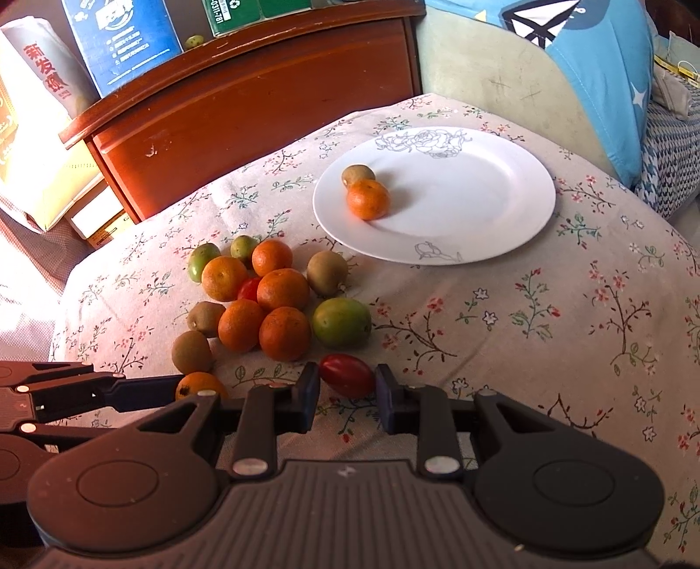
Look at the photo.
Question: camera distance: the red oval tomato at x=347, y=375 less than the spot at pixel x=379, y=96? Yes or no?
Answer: Yes

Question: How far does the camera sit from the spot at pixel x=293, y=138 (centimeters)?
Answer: Roughly 39 cm

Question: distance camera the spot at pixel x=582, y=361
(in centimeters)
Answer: Roughly 14 cm

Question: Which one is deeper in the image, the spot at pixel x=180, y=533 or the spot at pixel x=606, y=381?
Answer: The spot at pixel x=606, y=381

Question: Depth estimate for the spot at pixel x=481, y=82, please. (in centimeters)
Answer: Roughly 31 cm

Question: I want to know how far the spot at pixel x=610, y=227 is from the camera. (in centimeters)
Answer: Roughly 19 cm

